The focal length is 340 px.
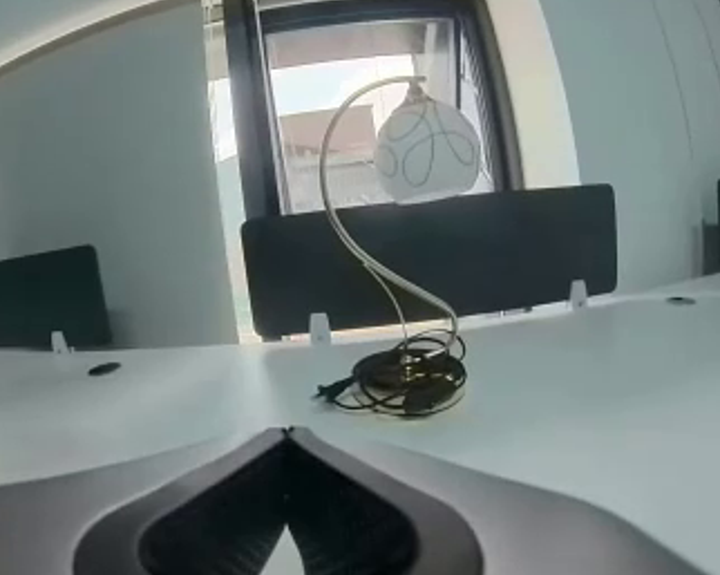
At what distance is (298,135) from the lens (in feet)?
3.247

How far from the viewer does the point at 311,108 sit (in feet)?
3.227

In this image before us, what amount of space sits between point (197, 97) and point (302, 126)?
35.7cm

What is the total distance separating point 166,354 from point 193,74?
0.703m

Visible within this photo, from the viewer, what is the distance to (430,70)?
1044 mm

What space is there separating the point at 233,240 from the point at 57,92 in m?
0.732

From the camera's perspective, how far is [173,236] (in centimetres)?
76.2

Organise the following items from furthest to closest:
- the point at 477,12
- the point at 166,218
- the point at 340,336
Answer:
the point at 477,12 → the point at 166,218 → the point at 340,336

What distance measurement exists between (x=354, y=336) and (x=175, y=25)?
93.7 cm

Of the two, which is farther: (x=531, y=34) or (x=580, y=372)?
(x=531, y=34)

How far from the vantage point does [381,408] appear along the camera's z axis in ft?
1.282

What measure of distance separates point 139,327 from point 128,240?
24.0 centimetres

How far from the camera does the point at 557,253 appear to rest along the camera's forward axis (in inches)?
25.94

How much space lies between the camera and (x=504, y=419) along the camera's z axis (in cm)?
34.7

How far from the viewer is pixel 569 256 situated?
26.07 inches

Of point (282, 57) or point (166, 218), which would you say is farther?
point (282, 57)

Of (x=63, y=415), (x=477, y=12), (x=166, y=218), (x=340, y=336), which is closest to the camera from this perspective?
(x=63, y=415)

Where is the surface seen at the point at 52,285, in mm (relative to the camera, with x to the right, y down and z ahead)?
(-701, 5, 583)

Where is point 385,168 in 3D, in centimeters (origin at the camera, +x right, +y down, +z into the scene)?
(3.2, -13.6, 37.7)

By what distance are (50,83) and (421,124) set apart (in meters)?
1.111

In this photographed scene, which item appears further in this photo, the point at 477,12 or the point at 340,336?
the point at 477,12

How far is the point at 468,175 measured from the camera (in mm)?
369

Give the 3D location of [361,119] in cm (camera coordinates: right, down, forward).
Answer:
(1.6, -55.9, 105.6)
